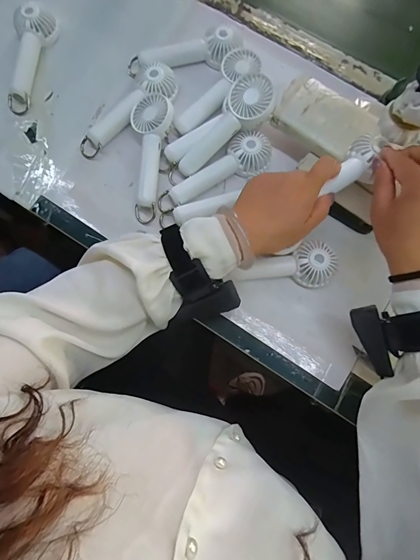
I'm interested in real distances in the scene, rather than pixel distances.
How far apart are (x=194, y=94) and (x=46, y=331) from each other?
0.391 m

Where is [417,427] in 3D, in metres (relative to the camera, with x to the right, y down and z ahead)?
(0.183, 0.130, 0.286)

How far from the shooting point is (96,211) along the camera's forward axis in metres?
0.435

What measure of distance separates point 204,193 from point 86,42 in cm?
29.8

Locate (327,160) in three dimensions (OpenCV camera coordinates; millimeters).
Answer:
(119, -120, 326)

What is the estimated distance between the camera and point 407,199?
295mm

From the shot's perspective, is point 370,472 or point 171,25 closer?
point 370,472

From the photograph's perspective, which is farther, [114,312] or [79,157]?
[79,157]

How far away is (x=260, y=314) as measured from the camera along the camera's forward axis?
404mm

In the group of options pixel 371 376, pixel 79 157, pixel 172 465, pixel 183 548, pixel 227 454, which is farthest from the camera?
pixel 79 157

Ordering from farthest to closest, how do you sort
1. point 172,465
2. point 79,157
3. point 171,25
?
point 171,25 → point 79,157 → point 172,465

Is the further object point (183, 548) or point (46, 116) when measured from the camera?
point (46, 116)

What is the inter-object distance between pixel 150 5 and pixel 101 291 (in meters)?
0.464

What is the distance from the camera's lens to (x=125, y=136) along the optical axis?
0.437 metres

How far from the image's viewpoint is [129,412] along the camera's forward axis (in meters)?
0.245

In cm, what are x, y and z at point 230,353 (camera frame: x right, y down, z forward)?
(6.4, 22.8, 100.0)

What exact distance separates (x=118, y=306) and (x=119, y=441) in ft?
0.437

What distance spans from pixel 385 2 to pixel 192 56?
325 millimetres

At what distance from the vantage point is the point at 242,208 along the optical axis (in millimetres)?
336

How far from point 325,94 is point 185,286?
0.992ft

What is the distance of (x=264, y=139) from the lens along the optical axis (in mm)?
420

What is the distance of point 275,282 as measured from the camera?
407 millimetres

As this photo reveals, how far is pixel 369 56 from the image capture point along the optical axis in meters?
0.565
